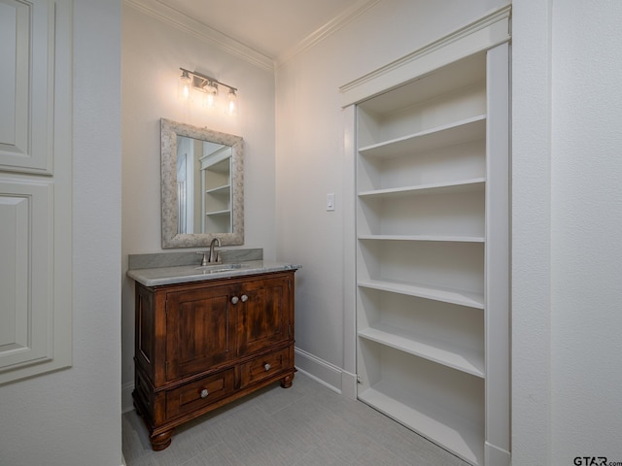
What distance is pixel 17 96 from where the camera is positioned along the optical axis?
1027 millimetres

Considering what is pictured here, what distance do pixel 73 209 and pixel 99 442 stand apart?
1.00 meters

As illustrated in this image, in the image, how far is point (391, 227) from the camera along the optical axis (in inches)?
80.0

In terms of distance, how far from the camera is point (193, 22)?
209 cm

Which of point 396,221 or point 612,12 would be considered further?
point 396,221

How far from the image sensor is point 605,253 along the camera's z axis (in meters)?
1.12

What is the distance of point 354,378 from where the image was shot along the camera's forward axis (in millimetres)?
1929

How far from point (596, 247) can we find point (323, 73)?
1.99 metres

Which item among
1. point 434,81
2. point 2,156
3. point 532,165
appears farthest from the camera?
point 434,81

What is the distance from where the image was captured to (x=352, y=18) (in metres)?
1.99

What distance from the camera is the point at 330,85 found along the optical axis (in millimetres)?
2137

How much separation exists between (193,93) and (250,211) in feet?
3.27

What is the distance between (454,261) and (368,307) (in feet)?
2.16

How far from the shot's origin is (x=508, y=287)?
127 centimetres

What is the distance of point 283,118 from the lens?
2555 mm

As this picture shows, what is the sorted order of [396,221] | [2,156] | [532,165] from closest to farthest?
[2,156] < [532,165] < [396,221]

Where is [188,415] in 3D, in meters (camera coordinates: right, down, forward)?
(-0.69, 1.02, 1.57)

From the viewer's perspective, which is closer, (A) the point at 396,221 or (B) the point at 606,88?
(B) the point at 606,88

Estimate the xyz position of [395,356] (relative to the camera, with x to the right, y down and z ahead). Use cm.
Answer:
(61, 89, 202)

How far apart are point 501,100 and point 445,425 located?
177cm

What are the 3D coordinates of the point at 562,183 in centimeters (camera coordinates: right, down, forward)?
(108, -21, 120)

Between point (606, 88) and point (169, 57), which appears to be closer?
point (606, 88)

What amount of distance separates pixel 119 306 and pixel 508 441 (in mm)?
1854
